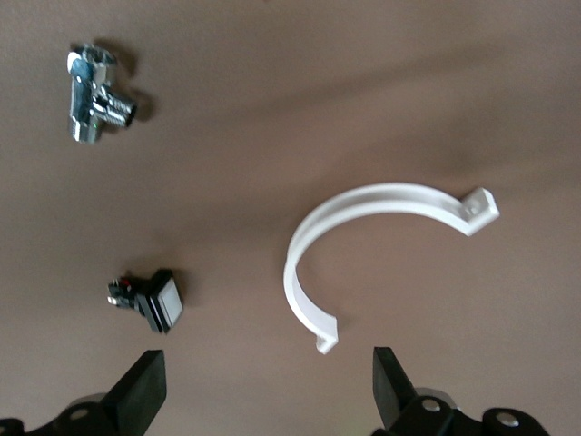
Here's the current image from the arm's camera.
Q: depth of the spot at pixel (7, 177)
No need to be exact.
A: 11 inches or so.
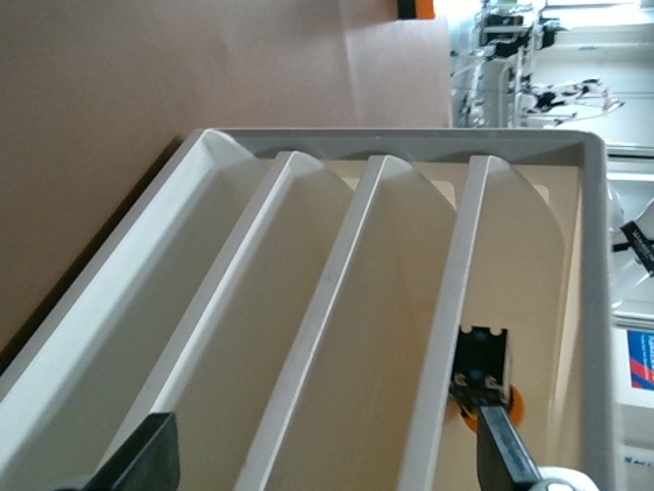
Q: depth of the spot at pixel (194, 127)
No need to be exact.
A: 16 inches or so.
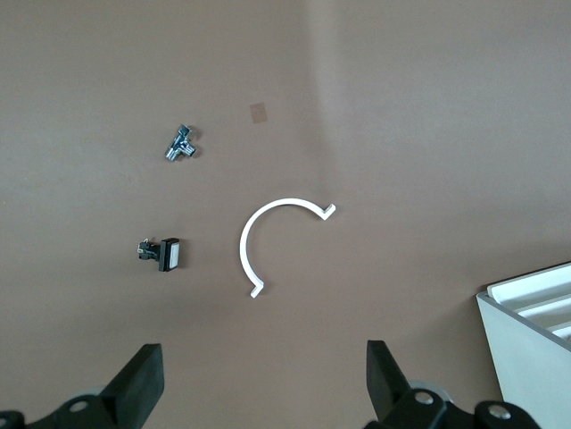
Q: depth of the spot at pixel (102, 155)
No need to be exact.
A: 22 inches or so.
